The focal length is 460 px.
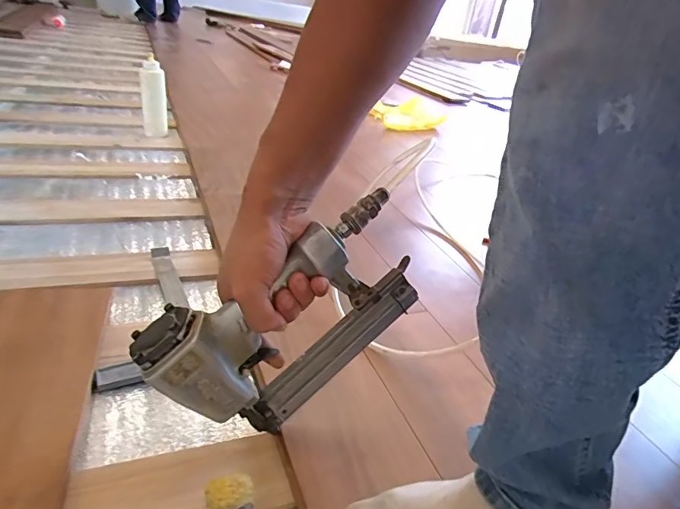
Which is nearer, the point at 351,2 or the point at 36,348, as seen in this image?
the point at 351,2

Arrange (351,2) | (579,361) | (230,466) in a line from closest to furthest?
1. (579,361)
2. (351,2)
3. (230,466)

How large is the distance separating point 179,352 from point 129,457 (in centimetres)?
15.6

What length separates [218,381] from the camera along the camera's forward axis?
391 millimetres

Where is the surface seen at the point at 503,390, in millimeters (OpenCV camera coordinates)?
(103, 86, 289)

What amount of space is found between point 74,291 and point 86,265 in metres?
0.080

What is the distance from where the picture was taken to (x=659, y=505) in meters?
0.489

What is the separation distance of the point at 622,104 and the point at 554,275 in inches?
3.58

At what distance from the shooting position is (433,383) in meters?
0.559

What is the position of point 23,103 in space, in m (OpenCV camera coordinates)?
(-0.847, -0.404, 1.230)

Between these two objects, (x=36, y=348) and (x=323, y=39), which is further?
(x=36, y=348)

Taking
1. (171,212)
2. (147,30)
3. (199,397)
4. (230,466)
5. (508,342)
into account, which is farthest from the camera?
(147,30)

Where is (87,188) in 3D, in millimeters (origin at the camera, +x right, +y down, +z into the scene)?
(-489, -129, 888)

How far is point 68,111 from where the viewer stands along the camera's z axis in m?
1.225

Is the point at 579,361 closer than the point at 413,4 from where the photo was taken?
Yes

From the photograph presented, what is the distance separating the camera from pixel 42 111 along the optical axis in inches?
46.96

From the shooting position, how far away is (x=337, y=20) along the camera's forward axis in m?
0.342

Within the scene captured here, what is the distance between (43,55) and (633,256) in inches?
81.40

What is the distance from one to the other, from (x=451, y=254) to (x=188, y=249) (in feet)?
1.562

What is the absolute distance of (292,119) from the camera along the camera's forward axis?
0.364 metres

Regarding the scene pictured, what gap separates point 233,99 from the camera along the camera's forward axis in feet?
5.079

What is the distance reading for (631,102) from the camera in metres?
0.203

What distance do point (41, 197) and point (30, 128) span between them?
1.261ft
